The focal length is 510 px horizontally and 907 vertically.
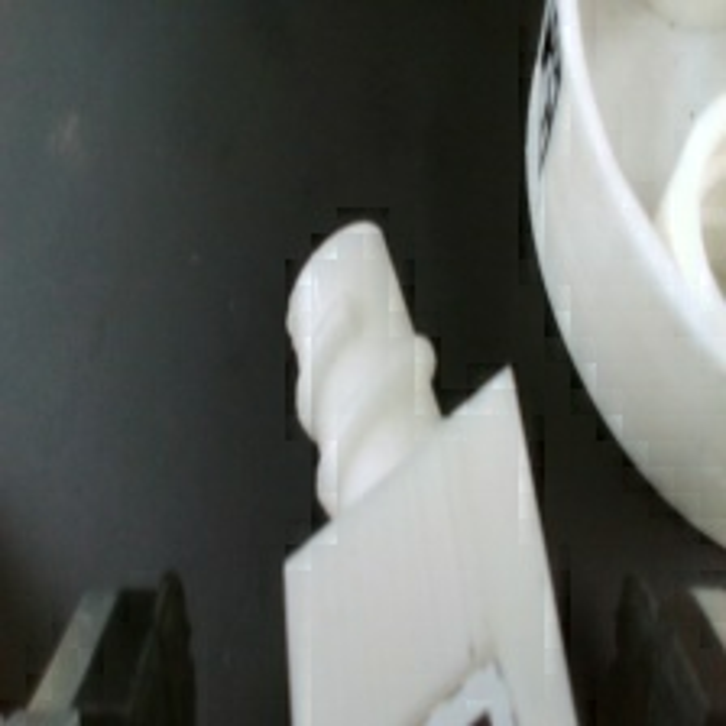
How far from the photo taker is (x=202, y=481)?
11.1 cm

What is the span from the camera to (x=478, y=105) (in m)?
0.126

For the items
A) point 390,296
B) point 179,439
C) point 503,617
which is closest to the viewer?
point 503,617

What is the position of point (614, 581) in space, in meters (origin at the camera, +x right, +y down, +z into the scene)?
(0.047, 0.024, 0.099)

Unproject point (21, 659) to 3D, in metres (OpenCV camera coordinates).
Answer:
(-0.072, 0.035, 0.106)

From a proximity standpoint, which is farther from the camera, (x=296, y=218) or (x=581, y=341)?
(x=296, y=218)

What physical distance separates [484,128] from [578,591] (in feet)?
0.207

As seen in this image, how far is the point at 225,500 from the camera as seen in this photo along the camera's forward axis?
10.9 cm

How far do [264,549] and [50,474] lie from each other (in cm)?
5.0

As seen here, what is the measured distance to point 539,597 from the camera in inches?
2.59

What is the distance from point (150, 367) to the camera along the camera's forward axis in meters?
0.118

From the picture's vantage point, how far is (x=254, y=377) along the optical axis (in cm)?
11.5

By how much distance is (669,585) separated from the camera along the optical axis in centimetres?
9.8

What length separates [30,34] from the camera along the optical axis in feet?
0.472

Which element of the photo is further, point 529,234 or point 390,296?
point 529,234

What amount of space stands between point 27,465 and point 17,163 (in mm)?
49

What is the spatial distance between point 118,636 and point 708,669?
7.8 centimetres

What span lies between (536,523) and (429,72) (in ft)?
0.266

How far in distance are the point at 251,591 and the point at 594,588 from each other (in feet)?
0.222

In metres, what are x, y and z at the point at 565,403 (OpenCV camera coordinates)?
(0.041, 0.005, 0.108)

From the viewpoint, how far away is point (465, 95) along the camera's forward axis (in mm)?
127

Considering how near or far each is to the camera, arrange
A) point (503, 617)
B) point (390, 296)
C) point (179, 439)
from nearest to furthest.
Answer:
point (503, 617) < point (390, 296) < point (179, 439)
